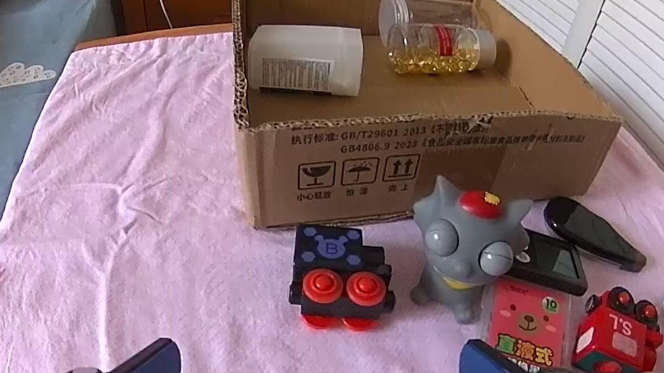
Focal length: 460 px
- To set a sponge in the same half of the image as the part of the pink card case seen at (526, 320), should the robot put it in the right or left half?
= right
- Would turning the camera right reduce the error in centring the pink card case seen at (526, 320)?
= yes
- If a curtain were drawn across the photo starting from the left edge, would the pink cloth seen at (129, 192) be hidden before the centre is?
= yes
